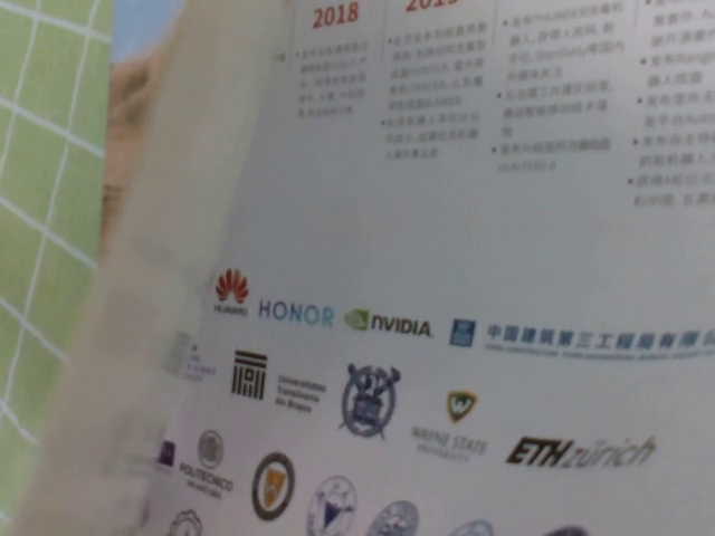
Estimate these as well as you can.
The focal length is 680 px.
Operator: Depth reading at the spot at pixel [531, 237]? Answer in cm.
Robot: 13.6 cm
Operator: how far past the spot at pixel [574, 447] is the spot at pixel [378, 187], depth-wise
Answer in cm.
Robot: 4.2 cm
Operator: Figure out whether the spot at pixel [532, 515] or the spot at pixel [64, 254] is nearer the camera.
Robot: the spot at pixel [532, 515]
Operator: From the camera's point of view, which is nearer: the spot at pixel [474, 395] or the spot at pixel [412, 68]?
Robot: the spot at pixel [474, 395]
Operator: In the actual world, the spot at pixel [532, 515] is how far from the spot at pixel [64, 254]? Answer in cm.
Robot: 20.2 cm
